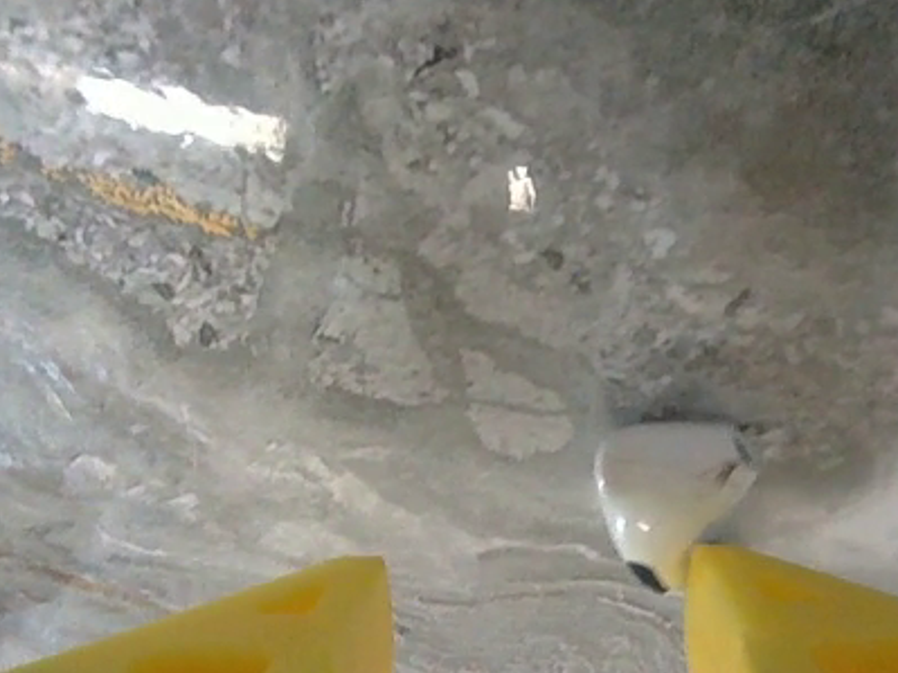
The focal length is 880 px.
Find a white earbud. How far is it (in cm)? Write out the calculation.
Pixel: (669, 491)
Edges: (617, 550), (705, 422)
Apparent size = √((705 − 617)² + (550 − 422)²) = 155 px
True size ≈ 1.8 cm
Distance from the camera = focal length × true size / apparent size = 880 × 1.8 / 155 = 10.2 cm
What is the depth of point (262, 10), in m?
0.072
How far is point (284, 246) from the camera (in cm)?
8.6
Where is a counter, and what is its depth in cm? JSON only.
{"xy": [820, 55], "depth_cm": 7.0}
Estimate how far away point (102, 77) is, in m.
0.076
